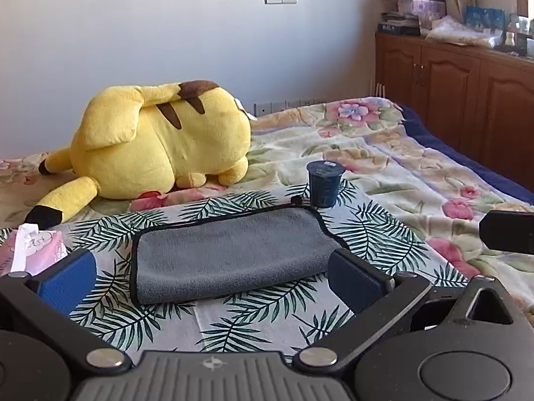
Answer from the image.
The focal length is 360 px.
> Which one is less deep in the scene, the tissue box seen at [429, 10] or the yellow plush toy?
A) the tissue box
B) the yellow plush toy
B) the yellow plush toy
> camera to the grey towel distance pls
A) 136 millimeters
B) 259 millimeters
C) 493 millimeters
C) 493 millimeters
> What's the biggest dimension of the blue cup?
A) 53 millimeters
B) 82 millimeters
B) 82 millimeters
